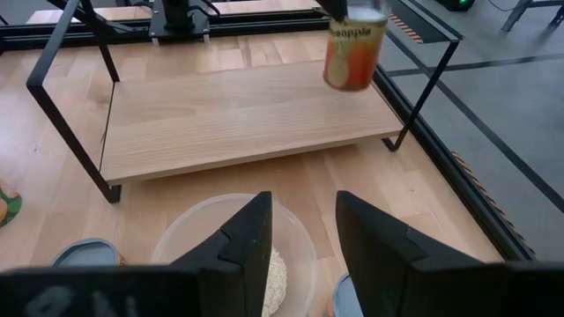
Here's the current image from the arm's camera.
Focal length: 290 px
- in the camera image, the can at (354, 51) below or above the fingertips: above
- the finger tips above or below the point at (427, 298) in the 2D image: above
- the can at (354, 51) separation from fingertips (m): 0.281
